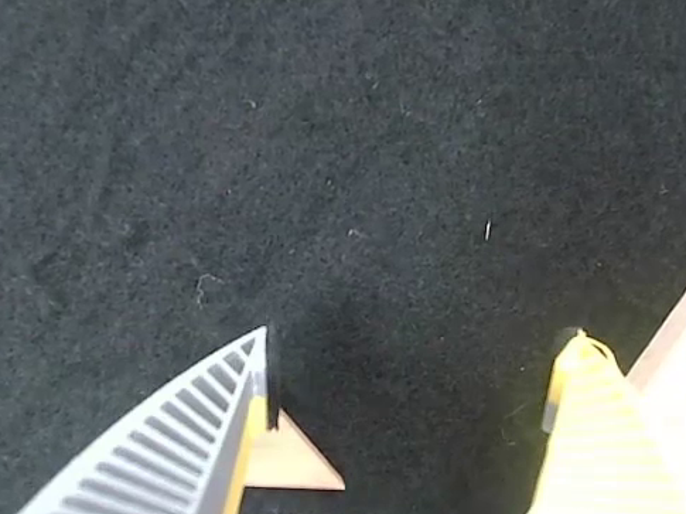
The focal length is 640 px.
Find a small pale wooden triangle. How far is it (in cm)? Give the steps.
Pixel: (286, 462)
Endpoints: (294, 487), (296, 425)
Apparent size = sqrt((296 - 294)^2 + (487 - 425)^2) = 62 px
Physical size ≈ 1.5 cm
Depth = focal length * physical size / apparent size = 640 * 1.5 / 62 = 15.5 cm
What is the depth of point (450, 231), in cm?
15.0
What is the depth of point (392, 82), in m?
0.147
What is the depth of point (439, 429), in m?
0.152
